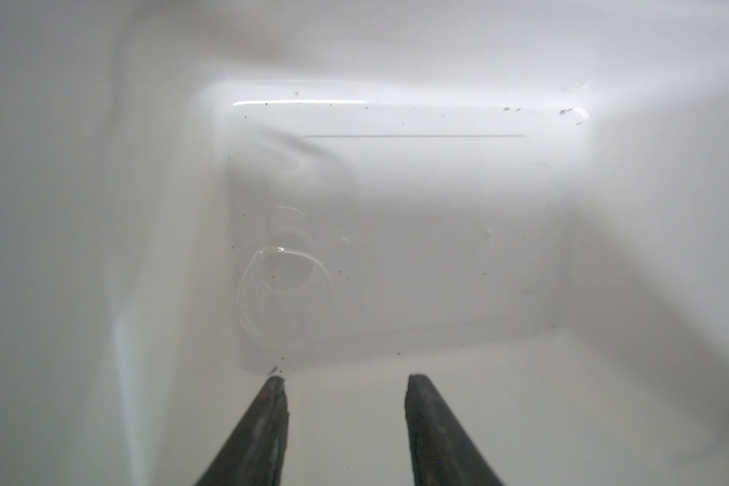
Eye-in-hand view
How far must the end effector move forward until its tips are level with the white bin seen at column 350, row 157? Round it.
Still 15 centimetres.
